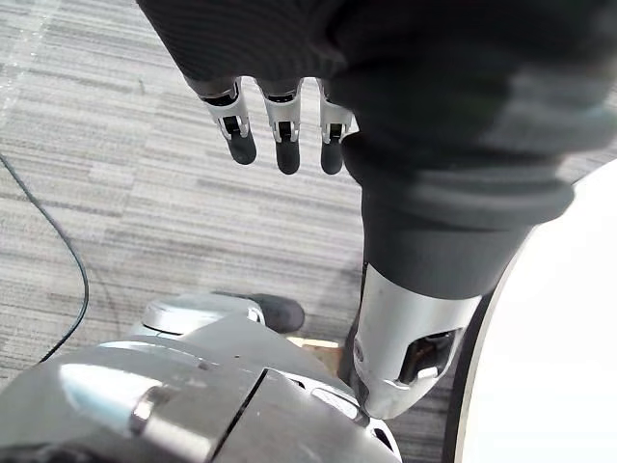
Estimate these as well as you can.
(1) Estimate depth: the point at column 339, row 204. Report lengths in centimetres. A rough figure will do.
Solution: approximately 64 centimetres
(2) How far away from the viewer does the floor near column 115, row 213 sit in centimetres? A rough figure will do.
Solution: approximately 57 centimetres
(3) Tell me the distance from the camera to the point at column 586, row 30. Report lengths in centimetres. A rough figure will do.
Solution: approximately 4 centimetres
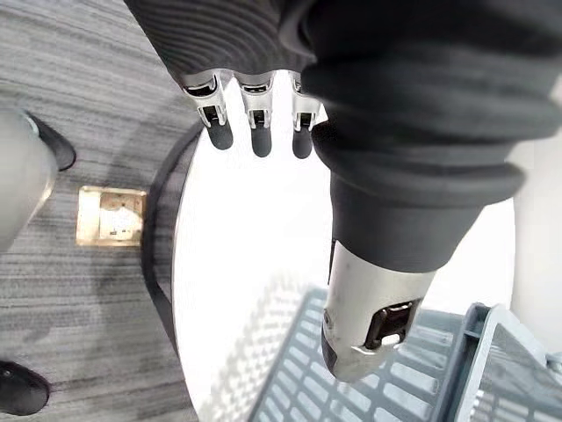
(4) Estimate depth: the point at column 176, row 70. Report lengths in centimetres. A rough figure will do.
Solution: approximately 10 centimetres
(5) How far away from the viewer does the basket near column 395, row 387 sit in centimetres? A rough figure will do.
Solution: approximately 19 centimetres
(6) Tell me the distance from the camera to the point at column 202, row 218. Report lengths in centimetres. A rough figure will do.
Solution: approximately 26 centimetres
